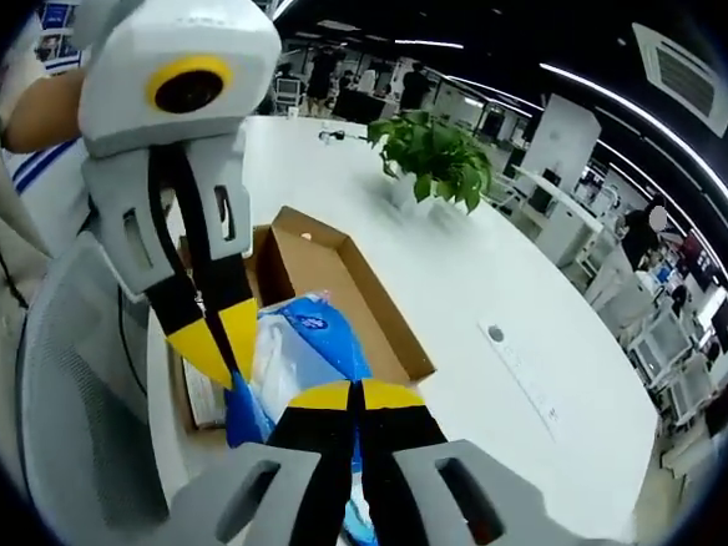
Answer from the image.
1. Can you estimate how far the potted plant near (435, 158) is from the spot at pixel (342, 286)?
405 millimetres.
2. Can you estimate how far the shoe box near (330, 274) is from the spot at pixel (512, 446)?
418 millimetres.
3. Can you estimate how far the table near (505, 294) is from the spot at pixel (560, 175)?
5200 millimetres.
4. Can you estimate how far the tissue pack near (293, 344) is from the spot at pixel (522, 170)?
3751 millimetres.
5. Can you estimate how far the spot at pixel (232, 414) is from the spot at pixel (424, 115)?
729 millimetres.
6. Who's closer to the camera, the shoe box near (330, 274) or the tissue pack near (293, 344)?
The tissue pack.
